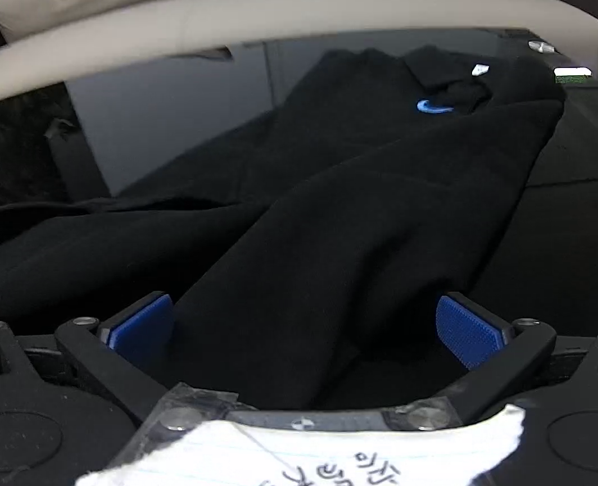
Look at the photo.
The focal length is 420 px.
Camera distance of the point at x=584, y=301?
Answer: Roughly 19.5 cm.
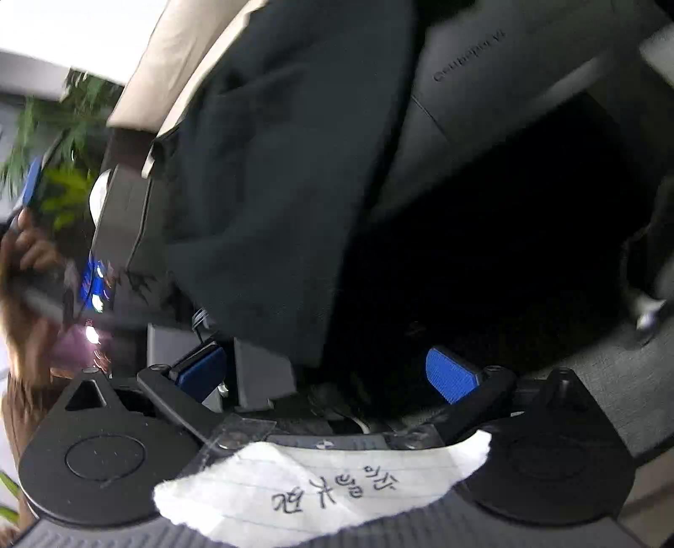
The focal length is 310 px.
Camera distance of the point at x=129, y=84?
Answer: Roughly 113.8 cm.
